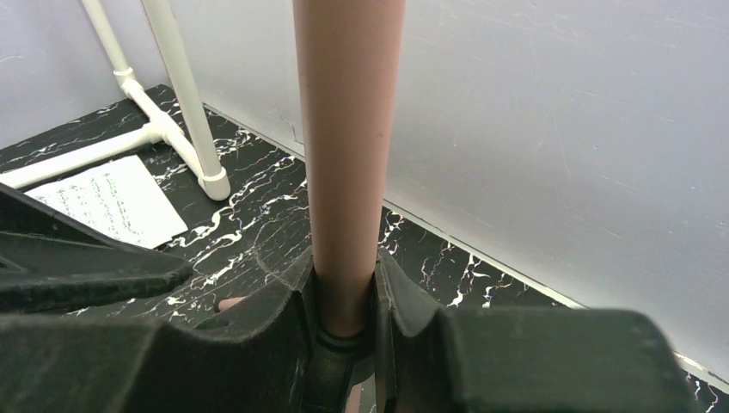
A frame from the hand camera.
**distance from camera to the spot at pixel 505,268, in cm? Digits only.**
49.3

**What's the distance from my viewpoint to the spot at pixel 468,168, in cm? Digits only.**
47.1

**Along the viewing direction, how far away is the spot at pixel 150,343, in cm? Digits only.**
3.7

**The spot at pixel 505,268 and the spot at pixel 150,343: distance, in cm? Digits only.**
50.5

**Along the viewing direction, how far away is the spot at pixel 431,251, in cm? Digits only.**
50.7

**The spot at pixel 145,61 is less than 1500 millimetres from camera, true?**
Yes

